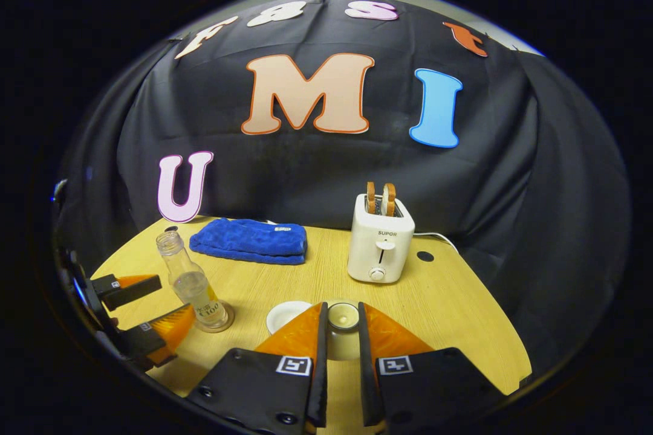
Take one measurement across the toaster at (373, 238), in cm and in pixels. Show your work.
Actual span ≈ 12.3 cm
Edge pixels: (351, 236), (409, 243)
Apparent span = √((409 − 351)² + (243 − 236)²) = 58 px
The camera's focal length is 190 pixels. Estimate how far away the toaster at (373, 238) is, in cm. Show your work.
Distance from the camera = focal length × actual span / apparent span = 190 × 12.3 / 58 = 40.3 cm
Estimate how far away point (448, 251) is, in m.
0.600
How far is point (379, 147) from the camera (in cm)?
54.6
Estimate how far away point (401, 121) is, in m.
0.496
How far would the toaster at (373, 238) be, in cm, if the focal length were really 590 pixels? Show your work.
Distance from the camera = focal length × actual span / apparent span = 590 × 12.3 / 58 = 125.1 cm
